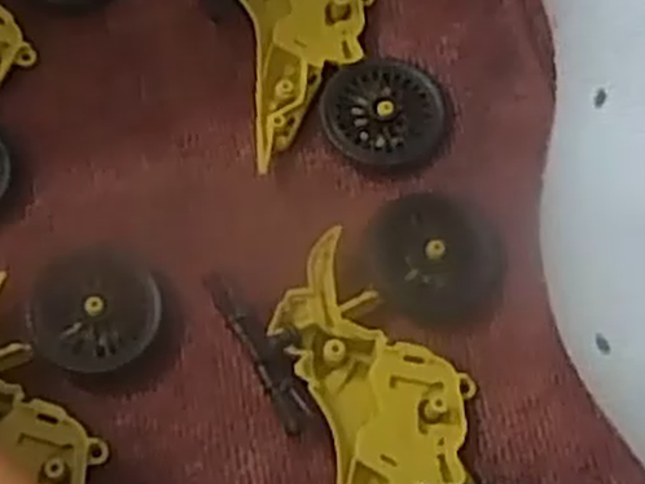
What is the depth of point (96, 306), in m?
0.28
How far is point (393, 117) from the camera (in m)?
0.30
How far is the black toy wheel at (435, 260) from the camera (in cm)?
28.5
